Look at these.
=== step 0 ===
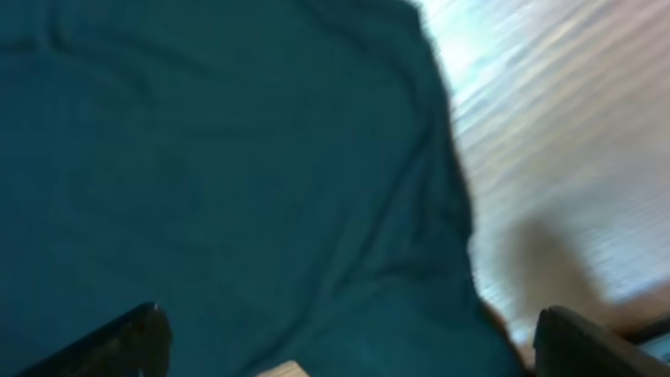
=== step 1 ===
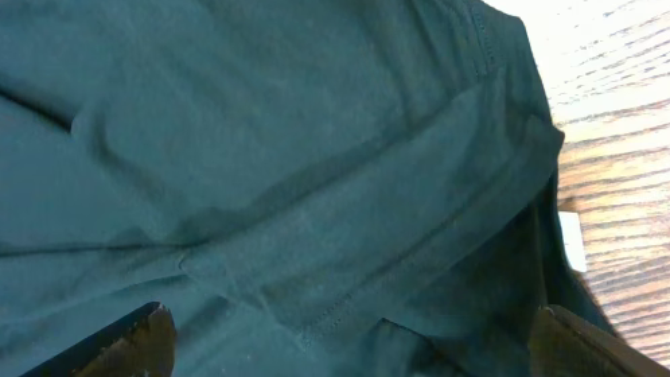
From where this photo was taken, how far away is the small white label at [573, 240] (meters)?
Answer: 0.185m
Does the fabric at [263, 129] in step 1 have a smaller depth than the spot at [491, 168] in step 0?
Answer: yes
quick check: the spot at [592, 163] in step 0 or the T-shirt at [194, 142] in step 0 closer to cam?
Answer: the spot at [592, 163] in step 0
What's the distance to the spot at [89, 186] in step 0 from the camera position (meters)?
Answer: 0.409m
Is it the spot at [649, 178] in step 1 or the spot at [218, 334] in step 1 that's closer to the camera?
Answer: the spot at [649, 178] in step 1
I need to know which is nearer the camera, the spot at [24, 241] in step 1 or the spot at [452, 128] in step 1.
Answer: the spot at [452, 128] in step 1
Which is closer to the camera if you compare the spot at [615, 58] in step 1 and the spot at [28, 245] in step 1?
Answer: the spot at [615, 58] in step 1
